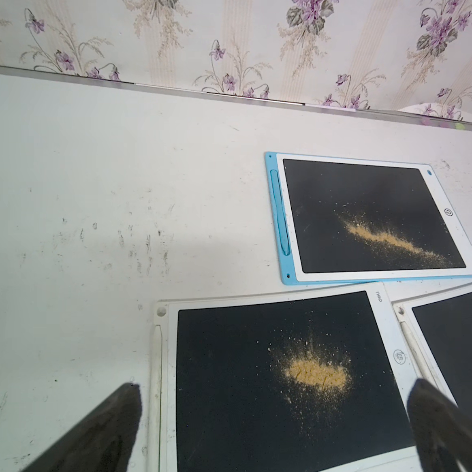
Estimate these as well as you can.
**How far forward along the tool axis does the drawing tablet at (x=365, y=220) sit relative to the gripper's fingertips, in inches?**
Something like 10.8 in.

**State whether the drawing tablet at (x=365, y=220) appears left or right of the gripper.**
Right, judging by the image.

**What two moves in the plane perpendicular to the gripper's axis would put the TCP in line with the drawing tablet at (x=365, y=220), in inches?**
Move the gripper 4.7 in to the right and 2.2 in down.

